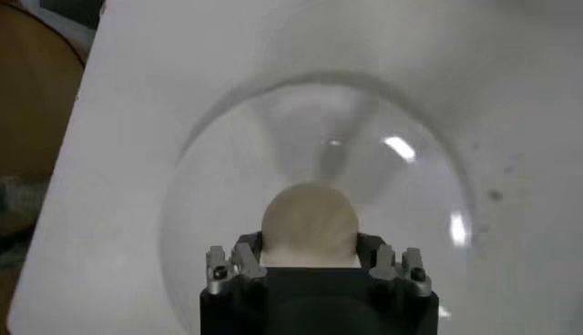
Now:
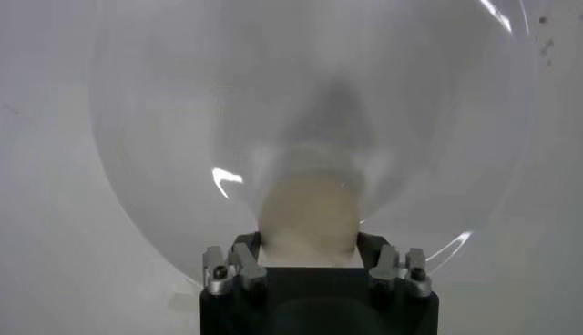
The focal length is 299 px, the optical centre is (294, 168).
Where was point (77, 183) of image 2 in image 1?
[131, 242]
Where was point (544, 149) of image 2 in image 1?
[476, 313]
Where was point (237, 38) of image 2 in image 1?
[285, 179]
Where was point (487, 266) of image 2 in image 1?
out of view
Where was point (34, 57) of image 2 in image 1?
[133, 147]
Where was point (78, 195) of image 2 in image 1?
[128, 251]
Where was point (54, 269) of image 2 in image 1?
[87, 299]
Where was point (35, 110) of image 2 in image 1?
[119, 182]
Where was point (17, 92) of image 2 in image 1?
[111, 167]
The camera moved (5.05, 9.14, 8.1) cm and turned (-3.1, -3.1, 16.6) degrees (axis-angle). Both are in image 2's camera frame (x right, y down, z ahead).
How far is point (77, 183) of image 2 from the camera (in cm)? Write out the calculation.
Same point in image 1: (131, 242)
Lens distortion: small
Without the rotation = (131, 242) rotated by (3.1, 3.1, -16.6) degrees = (178, 263)
Shift in x = 178 - 77 = 101 px
Pixels from centre = 178 - 294 = -116 px
Depth = (focal length * move right - pixels from centre * move ahead) / shift = (299 * 5.05 - (-116) * 8.1) / 101 = (1509.95 - (-939.6)) / 101 = 2449.55 / 101 = 24.3 cm
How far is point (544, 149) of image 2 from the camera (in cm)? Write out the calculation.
Same point in image 1: (476, 313)
Lens distortion: small
Without the rotation = (476, 313) rotated by (3.1, 3.1, -16.6) degrees = (528, 238)
Shift in y = 238 - 149 = 89 px
Pixels from centre = 238 - 168 = 70 px
Depth = (focal length * move down - pixels from centre * move ahead) / shift = (299 * 9.14 - 70 * 8.1) / 89 = (2732.86 - 567) / 89 = 2165.86 / 89 = 24.3 cm
